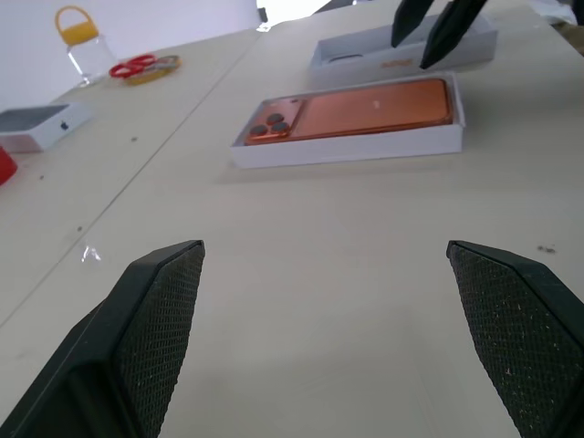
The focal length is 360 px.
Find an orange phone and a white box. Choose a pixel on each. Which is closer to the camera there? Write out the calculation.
Orange phone: pixel (418, 104), depth ≈ 26.5 cm
White box: pixel (443, 139), depth ≈ 24.0 cm
Compare the depths: 24.0 < 26.5
Answer: white box
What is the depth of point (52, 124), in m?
0.480
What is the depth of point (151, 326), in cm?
6.7
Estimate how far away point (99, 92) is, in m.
0.639
